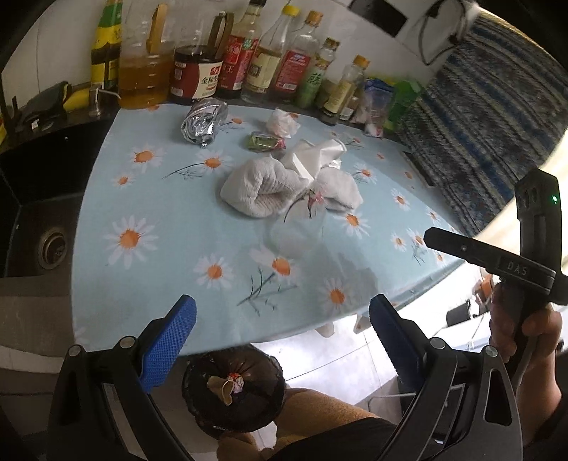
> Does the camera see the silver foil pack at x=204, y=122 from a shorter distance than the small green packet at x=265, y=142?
yes
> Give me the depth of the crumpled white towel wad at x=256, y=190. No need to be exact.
23 cm
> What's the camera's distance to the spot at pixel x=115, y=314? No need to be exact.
15 cm
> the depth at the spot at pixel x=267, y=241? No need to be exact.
25 cm
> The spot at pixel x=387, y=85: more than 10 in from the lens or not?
yes
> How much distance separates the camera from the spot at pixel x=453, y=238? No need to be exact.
14 cm
